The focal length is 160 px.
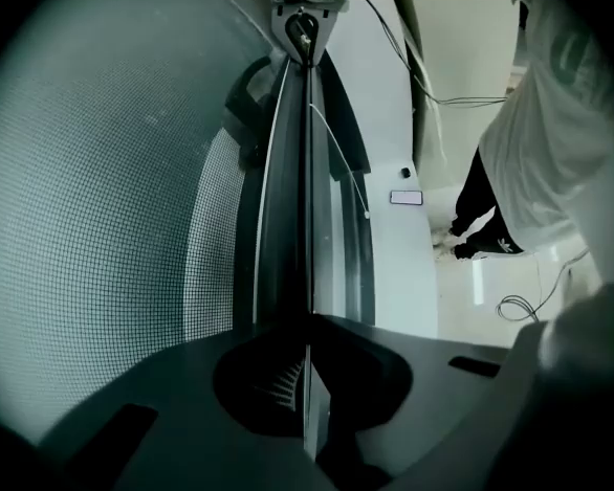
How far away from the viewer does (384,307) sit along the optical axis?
2.239 feet

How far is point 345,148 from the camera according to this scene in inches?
26.99

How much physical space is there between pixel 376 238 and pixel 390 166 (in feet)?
1.405

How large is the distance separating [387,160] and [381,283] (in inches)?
26.19

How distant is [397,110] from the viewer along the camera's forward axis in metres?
0.471

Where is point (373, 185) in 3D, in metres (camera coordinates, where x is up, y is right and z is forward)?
(0.337, 0.377, 0.825)

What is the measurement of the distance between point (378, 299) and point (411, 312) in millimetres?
162

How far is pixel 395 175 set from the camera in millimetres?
769

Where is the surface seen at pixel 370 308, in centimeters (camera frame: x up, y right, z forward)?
(-29.9, 30.0, 69.6)

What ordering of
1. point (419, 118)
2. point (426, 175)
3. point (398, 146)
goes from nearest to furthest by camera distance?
point (419, 118), point (398, 146), point (426, 175)

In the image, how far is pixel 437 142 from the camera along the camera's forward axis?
0.558 meters

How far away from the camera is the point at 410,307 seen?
629mm

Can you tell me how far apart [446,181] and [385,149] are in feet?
1.895

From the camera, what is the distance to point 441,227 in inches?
34.66

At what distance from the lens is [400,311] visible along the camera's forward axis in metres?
0.644

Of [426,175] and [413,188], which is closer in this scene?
[413,188]

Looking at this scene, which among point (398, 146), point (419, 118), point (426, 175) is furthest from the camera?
point (426, 175)

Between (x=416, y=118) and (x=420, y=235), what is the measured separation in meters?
0.562

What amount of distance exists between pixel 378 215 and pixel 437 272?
581 mm

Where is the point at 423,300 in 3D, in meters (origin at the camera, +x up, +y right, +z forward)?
(-0.254, 0.528, 0.606)

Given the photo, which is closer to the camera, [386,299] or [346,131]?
[346,131]

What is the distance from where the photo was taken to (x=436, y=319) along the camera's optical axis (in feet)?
1.847
